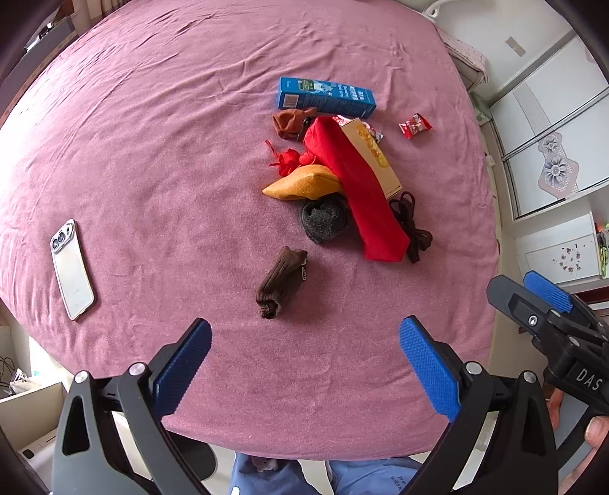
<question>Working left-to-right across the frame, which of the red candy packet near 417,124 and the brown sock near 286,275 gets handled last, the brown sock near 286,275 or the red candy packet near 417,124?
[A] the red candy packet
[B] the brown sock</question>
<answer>[A] the red candy packet</answer>
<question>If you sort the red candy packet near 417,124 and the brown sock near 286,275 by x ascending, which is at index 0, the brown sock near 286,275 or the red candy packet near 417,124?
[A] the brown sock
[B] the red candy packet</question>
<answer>[A] the brown sock</answer>
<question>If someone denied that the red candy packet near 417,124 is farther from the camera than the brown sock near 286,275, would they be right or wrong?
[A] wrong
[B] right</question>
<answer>[A] wrong</answer>
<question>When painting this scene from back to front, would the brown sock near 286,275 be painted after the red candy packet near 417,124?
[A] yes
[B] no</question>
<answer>[A] yes</answer>
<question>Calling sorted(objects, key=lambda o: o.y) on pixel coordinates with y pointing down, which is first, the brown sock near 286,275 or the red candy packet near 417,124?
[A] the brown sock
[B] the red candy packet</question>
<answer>[B] the red candy packet</answer>
